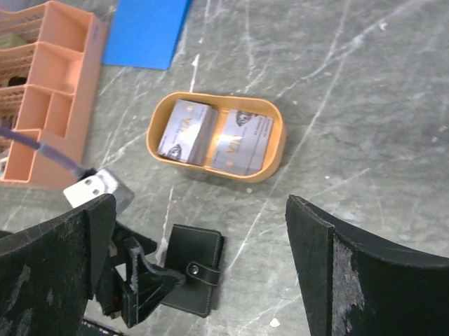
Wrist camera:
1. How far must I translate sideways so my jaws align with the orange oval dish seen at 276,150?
Right by 81 mm
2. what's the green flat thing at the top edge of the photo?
it's blue, not green
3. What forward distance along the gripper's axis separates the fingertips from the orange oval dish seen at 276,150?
161 mm
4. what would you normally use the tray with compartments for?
it's for keeping small items sorted and organized.
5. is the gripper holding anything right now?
no, there's nothing between its jaws.
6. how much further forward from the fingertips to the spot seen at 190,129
233 mm
